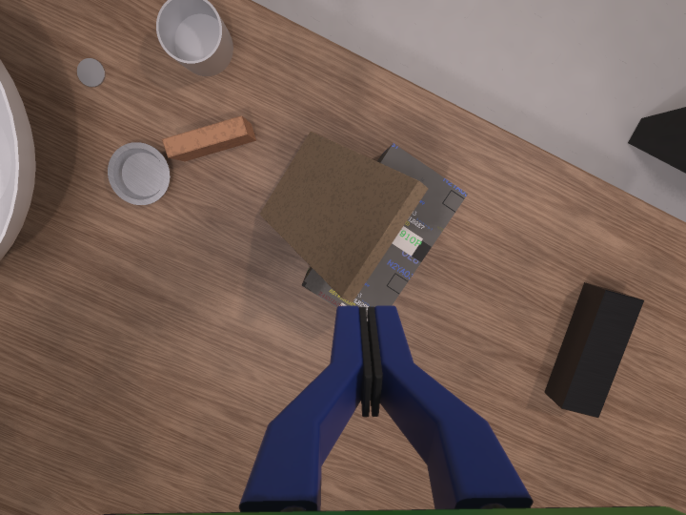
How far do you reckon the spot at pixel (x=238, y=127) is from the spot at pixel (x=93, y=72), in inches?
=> 5.5
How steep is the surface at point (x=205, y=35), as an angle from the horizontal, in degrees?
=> 0
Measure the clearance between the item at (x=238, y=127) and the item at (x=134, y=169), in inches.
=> 0.4
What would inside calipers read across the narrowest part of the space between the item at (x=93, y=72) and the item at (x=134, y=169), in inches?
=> 2.1
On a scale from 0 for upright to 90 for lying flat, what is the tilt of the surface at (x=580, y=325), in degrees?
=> 0
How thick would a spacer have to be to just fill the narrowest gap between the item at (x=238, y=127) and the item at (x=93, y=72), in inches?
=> 3.1
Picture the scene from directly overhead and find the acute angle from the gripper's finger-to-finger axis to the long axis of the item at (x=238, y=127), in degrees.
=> 16
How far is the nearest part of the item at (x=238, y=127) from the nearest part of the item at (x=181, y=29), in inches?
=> 1.7
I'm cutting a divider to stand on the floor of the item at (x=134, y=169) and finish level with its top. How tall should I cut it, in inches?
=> 0.3
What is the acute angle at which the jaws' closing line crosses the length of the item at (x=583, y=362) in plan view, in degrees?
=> 75
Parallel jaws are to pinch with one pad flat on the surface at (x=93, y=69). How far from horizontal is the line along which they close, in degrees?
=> 90
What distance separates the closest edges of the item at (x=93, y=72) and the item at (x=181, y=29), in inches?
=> 2.5
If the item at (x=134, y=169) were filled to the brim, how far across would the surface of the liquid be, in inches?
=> 1.7
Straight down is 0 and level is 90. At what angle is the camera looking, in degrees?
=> 9
